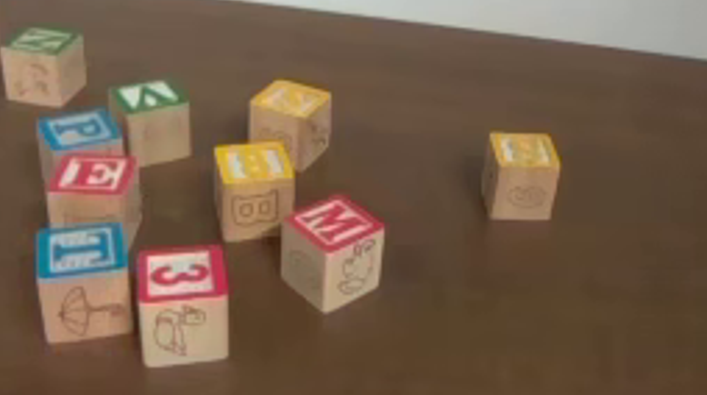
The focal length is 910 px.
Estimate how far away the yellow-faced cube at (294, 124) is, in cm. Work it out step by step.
Physical span ≈ 3.9 cm
Edges: (252, 121), (330, 128)
Apparent span = √((330 - 252)² + (128 - 121)²) = 78 px
Distance from the camera = focal length × physical span / apparent span = 910 × 3.9 / 78 = 45.5 cm
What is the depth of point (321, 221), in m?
0.362
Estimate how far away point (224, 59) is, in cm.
54.0
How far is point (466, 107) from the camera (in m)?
0.530
